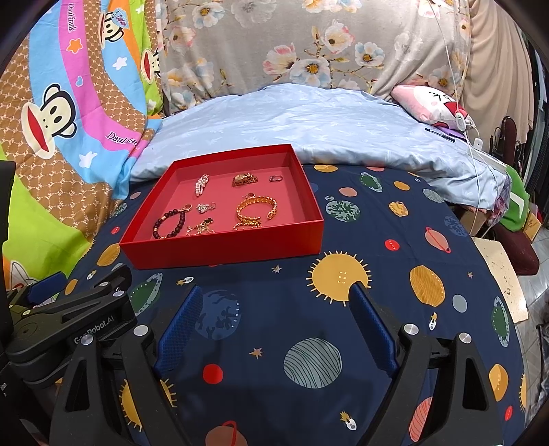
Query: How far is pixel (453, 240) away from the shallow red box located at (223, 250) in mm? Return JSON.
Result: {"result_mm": 323}
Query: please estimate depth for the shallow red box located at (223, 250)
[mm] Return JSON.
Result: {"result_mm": 222}
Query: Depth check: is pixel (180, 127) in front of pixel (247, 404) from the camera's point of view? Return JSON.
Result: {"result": false}
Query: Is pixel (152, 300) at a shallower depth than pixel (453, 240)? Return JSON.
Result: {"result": true}
